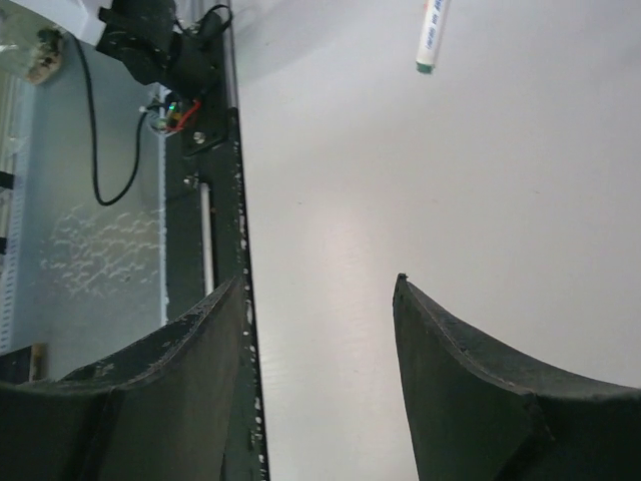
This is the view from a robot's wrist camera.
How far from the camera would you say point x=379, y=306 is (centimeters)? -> 37.6
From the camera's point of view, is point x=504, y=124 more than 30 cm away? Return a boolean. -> true
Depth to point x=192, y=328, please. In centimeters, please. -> 10.0
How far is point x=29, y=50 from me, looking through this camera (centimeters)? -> 75.8
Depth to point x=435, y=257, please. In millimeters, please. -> 361
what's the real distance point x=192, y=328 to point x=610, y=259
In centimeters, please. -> 30.5
